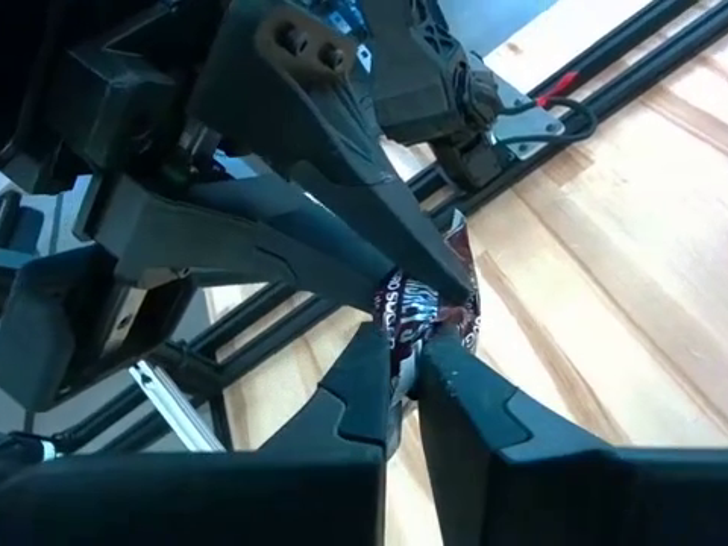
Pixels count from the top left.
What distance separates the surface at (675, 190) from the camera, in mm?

396 mm

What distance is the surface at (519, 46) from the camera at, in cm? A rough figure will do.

57 cm

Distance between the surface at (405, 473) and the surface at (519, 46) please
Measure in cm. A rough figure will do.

48 cm

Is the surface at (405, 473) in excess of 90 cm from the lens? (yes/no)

no

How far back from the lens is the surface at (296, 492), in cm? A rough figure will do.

3 cm

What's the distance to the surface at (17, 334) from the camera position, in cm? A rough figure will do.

13 cm

